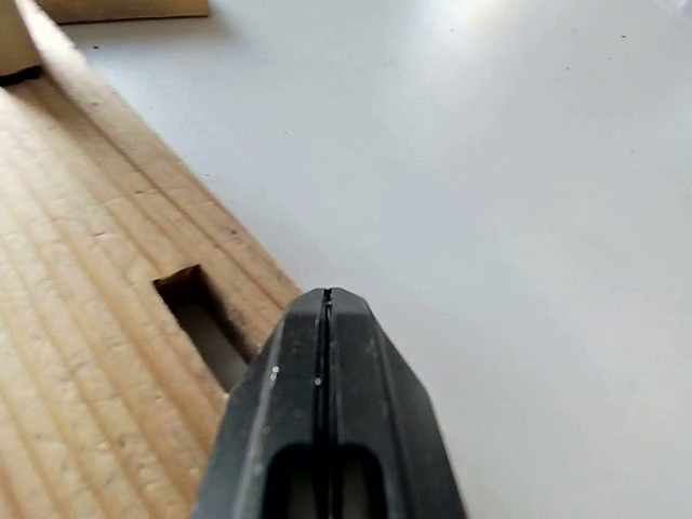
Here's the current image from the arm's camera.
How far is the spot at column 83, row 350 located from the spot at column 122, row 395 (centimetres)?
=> 1.6
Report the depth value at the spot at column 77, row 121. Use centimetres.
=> 11.6
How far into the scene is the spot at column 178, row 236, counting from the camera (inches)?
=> 4.0
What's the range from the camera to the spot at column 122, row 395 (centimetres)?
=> 8.0
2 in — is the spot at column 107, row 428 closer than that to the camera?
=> no
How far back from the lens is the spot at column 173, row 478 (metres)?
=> 0.072
